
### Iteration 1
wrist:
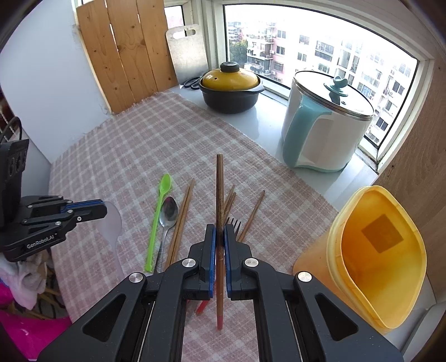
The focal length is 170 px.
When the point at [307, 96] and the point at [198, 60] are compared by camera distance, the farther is the point at [198, 60].
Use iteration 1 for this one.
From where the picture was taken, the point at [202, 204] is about 28 cm away.

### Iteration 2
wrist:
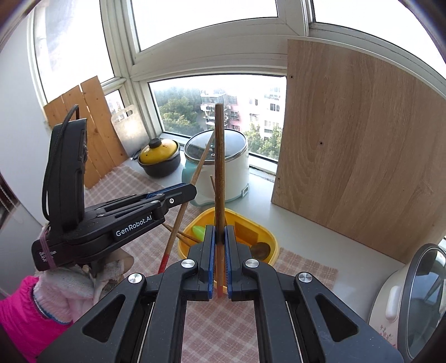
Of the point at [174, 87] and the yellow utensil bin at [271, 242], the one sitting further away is the point at [174, 87].
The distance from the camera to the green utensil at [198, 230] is 28 cm.
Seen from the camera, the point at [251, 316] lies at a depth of 26 cm.
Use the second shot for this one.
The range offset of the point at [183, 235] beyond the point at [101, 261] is 15 cm.
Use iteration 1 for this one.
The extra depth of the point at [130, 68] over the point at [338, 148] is 17 cm.
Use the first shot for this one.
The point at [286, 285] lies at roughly 7 cm from the camera.
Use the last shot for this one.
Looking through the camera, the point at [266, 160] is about 56 cm away.
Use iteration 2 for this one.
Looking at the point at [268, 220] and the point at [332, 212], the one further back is the point at [268, 220].
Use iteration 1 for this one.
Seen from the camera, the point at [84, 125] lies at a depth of 43 cm.
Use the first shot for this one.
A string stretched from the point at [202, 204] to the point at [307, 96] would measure 24 cm.
